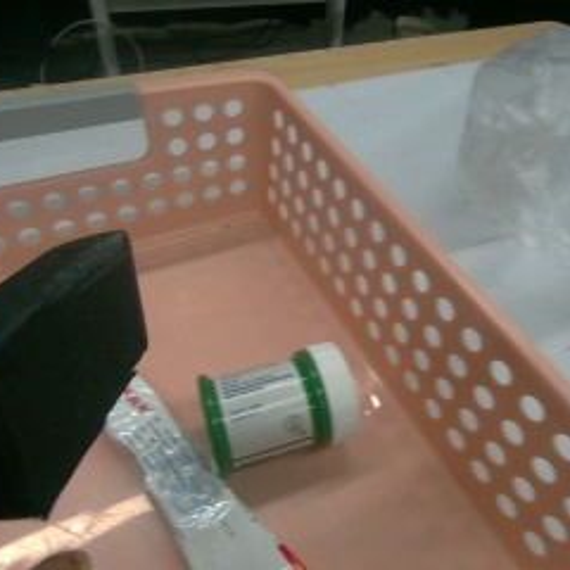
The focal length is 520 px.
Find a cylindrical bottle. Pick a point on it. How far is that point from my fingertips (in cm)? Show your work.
Where the fingertips would meet: pixel (377, 263), depth ≈ 10.8 cm
Cylindrical bottle: pixel (281, 407), depth ≈ 18.7 cm
Ahead = object depth − fingertip depth = 18.7 − 10.8 = 7.9 cm
Right of the fingertips ≈ -3.1 cm
Down from the fingertips ≈ 4.9 cm
Total distance = √(ahead² + right² + down²) = √(7.9² + (-3.1)² + 4.9²) = 9.8 cm
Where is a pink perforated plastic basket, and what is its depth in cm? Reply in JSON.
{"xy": [488, 478], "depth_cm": 19.2}
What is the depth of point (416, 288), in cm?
19.7
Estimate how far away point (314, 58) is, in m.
0.50
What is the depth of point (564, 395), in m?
0.15
